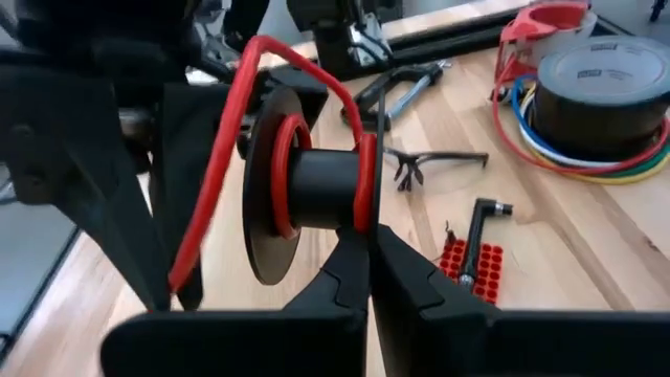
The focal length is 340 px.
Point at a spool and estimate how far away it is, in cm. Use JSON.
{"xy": [603, 87], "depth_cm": 30.0}
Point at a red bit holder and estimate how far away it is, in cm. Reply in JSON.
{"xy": [489, 268], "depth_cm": 26.6}
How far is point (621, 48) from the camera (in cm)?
32.1
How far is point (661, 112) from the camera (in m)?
0.292
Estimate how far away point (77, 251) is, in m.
0.405
